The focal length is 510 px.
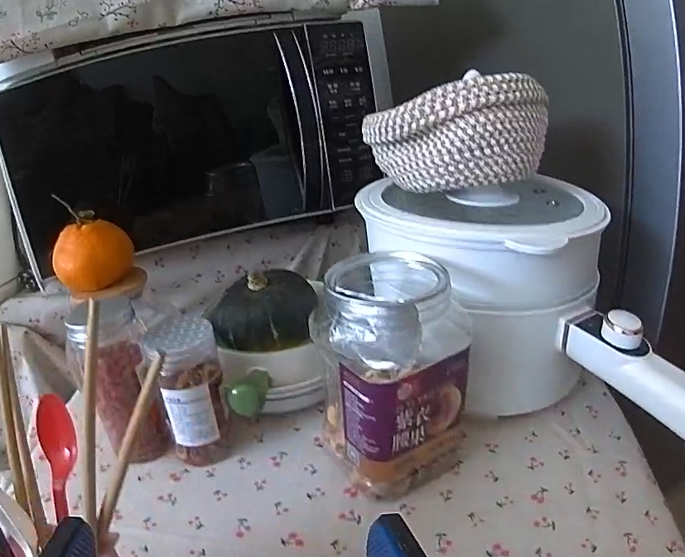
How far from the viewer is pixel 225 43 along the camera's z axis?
0.530 m

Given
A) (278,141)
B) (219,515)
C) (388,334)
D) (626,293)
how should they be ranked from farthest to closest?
(278,141) > (626,293) > (219,515) > (388,334)

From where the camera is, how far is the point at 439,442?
14.51 inches

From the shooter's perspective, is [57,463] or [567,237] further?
[567,237]

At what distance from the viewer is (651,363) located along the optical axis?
328mm

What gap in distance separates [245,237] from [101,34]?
317mm

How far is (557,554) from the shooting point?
0.990 ft

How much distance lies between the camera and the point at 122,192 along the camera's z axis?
0.545m

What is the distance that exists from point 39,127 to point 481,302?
0.480 m

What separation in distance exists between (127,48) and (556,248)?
1.542ft

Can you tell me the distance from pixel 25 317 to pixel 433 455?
1.693ft

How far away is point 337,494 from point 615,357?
241mm

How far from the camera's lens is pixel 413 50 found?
0.794 meters

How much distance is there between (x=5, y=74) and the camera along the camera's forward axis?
1.466ft

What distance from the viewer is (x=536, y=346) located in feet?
1.299

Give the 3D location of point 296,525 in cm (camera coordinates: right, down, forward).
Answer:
(-3.0, 18.0, 34.2)

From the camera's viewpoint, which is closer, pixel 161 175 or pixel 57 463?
pixel 57 463

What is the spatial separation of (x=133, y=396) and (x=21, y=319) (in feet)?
0.964

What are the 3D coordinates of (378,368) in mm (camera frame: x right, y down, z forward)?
(24, 57, 325)

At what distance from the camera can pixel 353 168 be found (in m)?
0.634

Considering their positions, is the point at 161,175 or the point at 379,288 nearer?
the point at 379,288

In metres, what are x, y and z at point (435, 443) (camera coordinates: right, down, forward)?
(0.073, 0.120, 0.367)

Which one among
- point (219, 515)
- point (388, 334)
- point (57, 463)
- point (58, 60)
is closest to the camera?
point (57, 463)
